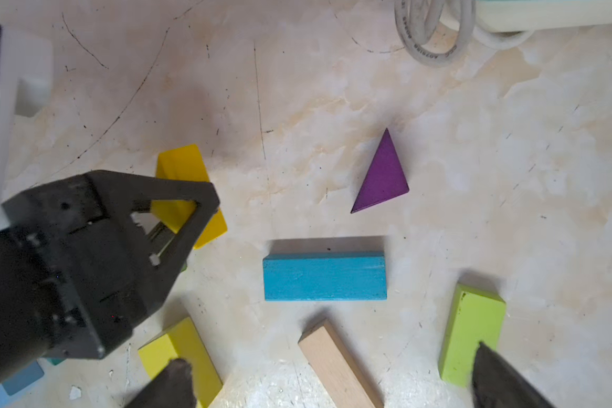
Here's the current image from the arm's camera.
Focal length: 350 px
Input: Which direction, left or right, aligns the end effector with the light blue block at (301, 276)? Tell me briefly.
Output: left
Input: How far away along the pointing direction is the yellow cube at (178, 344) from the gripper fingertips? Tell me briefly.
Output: 11.9 centimeters more.
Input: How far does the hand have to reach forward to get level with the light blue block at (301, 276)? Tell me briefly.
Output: Roughly 13.7 centimeters.
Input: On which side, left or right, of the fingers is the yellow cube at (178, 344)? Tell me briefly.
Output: Going by the photo, left.
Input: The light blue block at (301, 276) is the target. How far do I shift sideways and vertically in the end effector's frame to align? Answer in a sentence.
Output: It's 2.6 centimeters left and 8.7 centimeters down.
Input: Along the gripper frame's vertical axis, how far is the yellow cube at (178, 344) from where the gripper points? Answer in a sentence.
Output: Shift 13.4 centimeters down.
